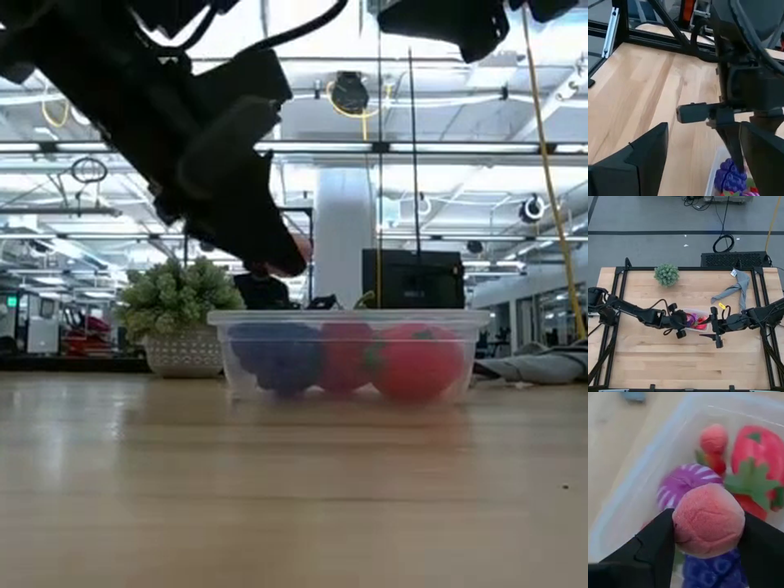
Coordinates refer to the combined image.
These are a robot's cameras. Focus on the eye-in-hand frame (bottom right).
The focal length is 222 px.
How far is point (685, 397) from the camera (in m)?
0.269
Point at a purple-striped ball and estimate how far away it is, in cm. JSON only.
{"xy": [683, 483], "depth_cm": 16.4}
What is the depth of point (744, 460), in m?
0.161
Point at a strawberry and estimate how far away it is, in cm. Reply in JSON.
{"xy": [761, 466], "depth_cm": 15.5}
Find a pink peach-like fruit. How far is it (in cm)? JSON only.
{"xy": [708, 520], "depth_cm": 8.8}
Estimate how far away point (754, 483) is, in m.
0.148
